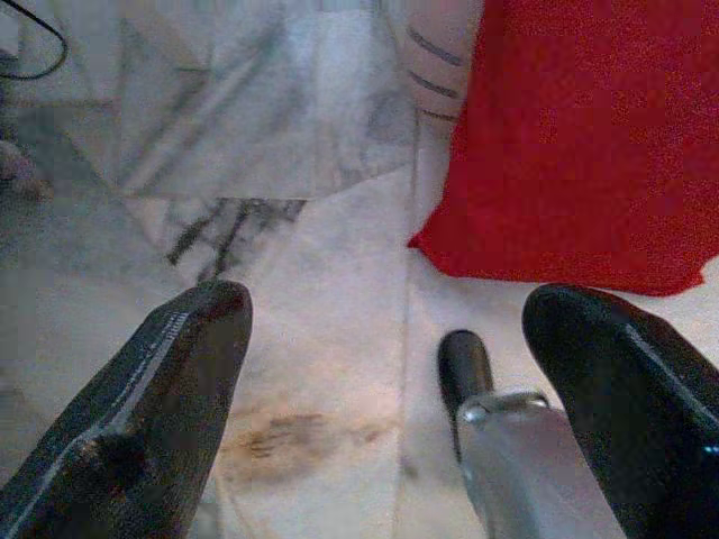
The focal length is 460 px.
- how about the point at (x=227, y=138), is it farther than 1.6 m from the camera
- no
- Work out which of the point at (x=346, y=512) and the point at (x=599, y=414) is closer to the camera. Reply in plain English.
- The point at (x=599, y=414) is closest.
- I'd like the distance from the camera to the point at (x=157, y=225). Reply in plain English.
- 0.668 m.
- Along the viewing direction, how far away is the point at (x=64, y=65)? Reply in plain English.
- About 0.696 m from the camera.
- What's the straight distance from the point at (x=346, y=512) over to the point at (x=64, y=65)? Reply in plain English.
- Best guess: 0.787 m.
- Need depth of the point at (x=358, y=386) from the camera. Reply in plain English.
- The depth is 0.625 m.
